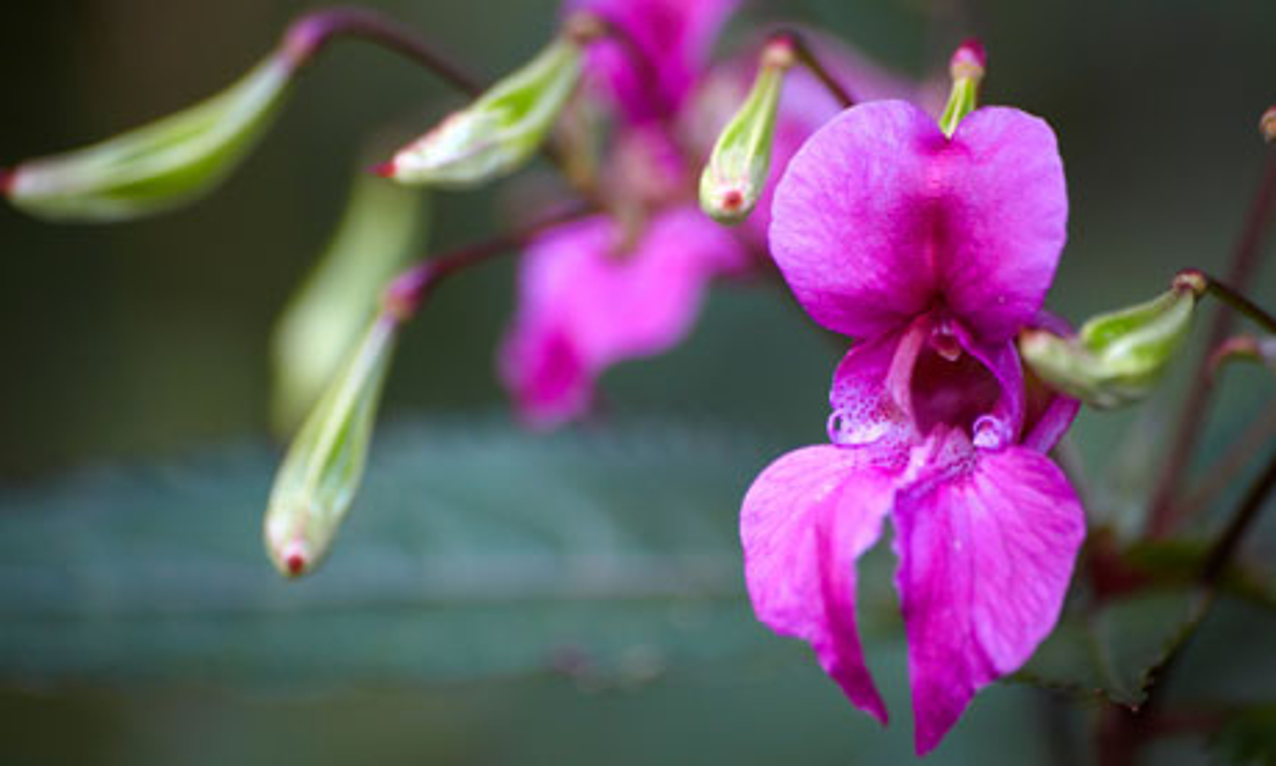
Question: What width must the gripper clear to close on the flower petal located at 980,570? (in mm) Return JSON.
Answer: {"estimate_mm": 10}

Question: wondering how long the flower petal located at 980,570 is
(in mm) Return JSON.
Answer: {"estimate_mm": 18}

Question: Distance of the flower petal located at 980,570 relative to the flower stem located at 459,262? (in mm) Return JSON.
Answer: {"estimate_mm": 53}

Question: Which is further off, the flower petal located at 980,570 or the flower stem located at 459,262? Return JSON.
Answer: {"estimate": "flower stem"}

